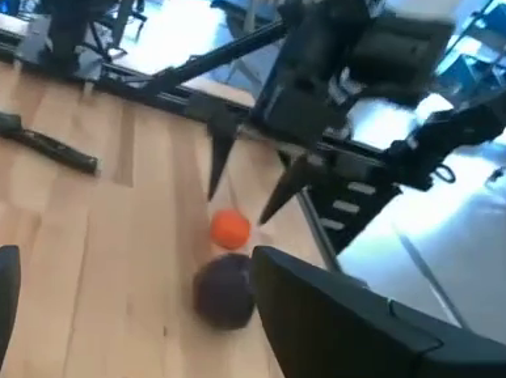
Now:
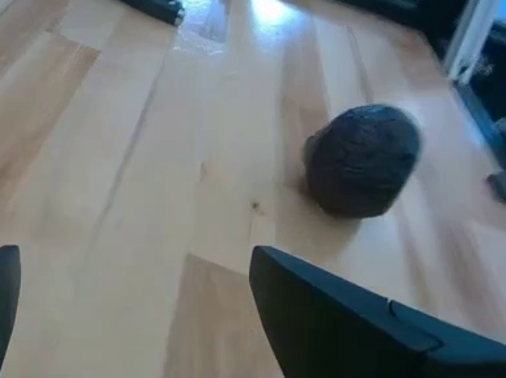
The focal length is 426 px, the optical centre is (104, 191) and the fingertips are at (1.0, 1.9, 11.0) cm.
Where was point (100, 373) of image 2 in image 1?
out of view
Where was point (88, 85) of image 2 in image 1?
[39, 249]
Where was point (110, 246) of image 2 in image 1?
out of view
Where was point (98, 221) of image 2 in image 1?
[63, 367]
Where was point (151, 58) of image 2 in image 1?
[80, 213]
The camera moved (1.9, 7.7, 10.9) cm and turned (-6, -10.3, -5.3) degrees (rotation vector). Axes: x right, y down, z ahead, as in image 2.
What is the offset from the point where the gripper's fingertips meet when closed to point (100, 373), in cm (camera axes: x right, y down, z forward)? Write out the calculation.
Same point in image 1: out of view, so can't triangulate
Depth by eye ~ 15.9 cm
Right of the camera = (x - centre x) * depth / focal length = (100 - 104) * 15.9 / 426 = -0.1 cm
Down from the camera = (y - centre y) * depth / focal length = (373 - 191) * 15.9 / 426 = 6.8 cm
Offset = (right, down, depth) - fingertips = (-0.1, 6.8, 15.9) - (1.0, 1.9, 11.0) = (-1.1, 4.9, 4.9) cm
Between the fingers? no
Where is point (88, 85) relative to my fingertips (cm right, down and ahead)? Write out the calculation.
Same point in image 1: (39, 249)
Lens distortion: small
With the camera's turn undone = (39, 249) rotated by (6, 10.3, 5.3) degrees = (113, 201)
Disparity in y = 201 - 85 = 116 px
Pixels from centre = 201 - 191 = 10 px
Depth = (focal length * move down - pixels from centre * move ahead) / disparity = (426 * 7.7 - 10 * 10.9) / 116 = (3280.2 - 109) / 116 = 3171.2 / 116 = 27.3 cm
Right of the camera = (x - centre x) * depth / focal length = (88 - 104) * 27.3 / 426 = -1.0 cm
Down from the camera = (y - centre y) * depth / focal length = (85 - 191) * 27.3 / 426 = -6.8 cm
Offset = (right, down, depth) - fingertips = (-1.0, -6.8, 27.3) - (1.0, 1.9, 11.0) = (-2.0, -8.7, 16.3) cm
Between the fingers? no
